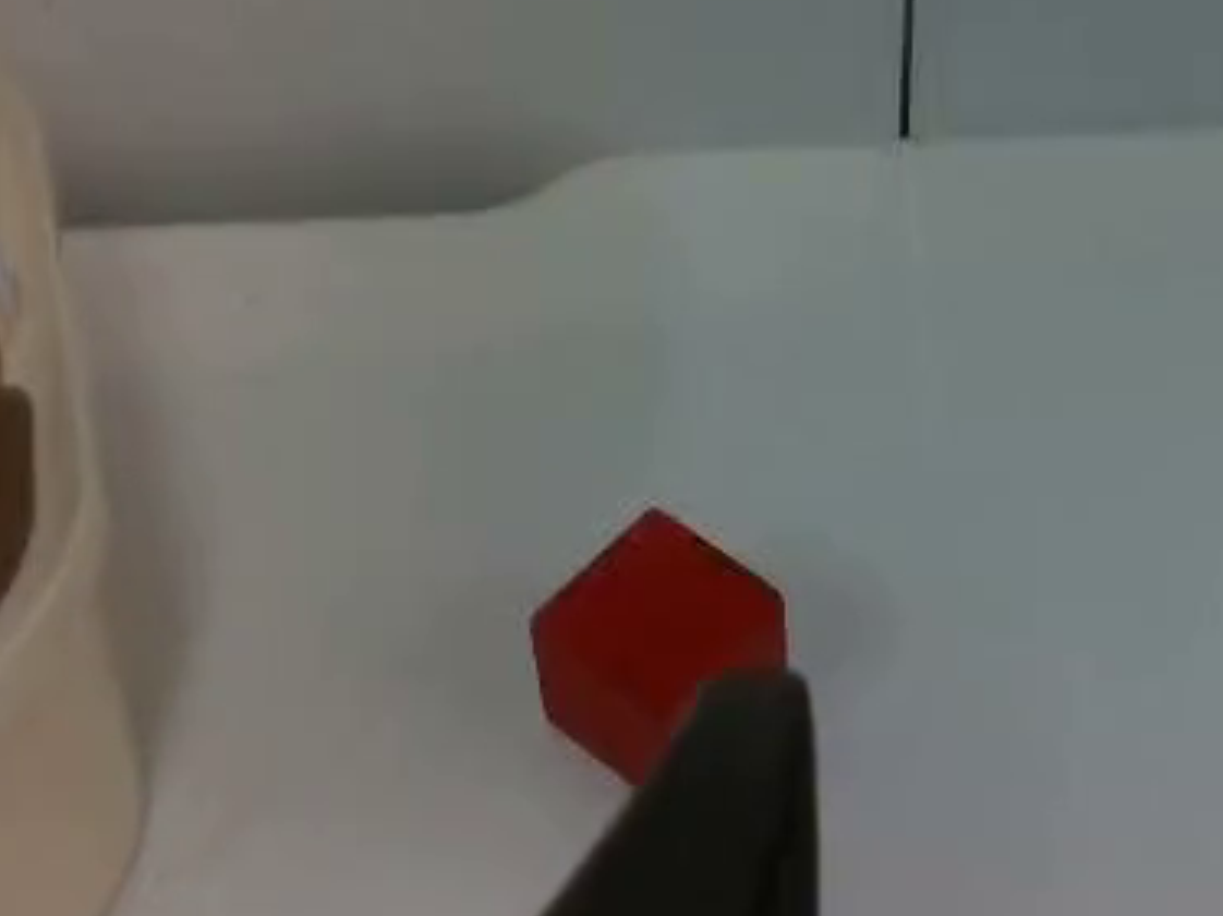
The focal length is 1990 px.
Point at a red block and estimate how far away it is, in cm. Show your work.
Location: (662, 616)
Endpoints: (561, 728), (740, 565)
Span in the image = √((740 - 561)² + (728 - 565)²) = 242 px
Real span ≈ 6.8 cm
Distance from the camera = focal length × real span / span in the image = 1990 × 6.8 / 242 = 55.9 cm
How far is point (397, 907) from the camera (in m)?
0.51
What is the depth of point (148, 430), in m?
0.63
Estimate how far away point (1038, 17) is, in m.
0.71
